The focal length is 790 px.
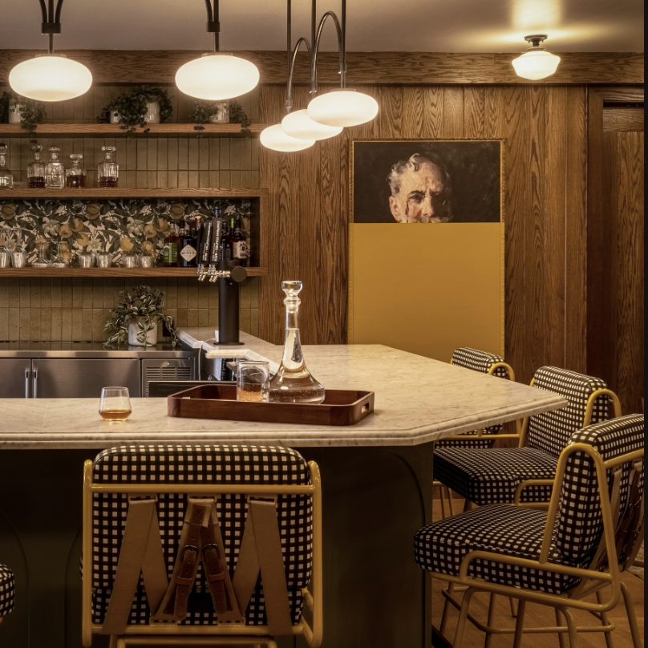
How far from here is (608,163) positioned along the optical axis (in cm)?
518

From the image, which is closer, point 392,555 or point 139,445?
point 139,445

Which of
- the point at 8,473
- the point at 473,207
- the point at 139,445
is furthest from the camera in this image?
the point at 473,207

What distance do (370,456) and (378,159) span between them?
319 centimetres

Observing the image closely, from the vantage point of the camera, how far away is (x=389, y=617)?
2.22m

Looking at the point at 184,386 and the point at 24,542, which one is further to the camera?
the point at 184,386

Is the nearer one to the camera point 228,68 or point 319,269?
point 228,68

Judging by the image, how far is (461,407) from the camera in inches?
81.3

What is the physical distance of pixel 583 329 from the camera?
201 inches

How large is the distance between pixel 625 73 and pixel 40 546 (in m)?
4.46

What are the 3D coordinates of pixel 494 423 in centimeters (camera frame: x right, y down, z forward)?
(43, 25, 200)

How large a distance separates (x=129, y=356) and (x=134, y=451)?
3204mm

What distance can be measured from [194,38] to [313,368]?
2.47 m

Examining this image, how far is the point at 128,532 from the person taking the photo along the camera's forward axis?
146cm

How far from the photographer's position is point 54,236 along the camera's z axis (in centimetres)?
511

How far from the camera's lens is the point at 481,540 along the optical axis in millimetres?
1914

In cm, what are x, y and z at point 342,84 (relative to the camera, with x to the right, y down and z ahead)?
(6, -79, 260)

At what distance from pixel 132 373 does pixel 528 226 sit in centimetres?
263

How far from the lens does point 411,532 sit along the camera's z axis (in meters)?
2.21

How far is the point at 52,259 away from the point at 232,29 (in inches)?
73.9

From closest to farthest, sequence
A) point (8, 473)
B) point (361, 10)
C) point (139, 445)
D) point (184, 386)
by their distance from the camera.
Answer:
point (139, 445)
point (8, 473)
point (184, 386)
point (361, 10)

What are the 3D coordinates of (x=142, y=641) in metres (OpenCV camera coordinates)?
(-0.35, 0.61, 1.52)

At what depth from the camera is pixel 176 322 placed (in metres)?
5.19
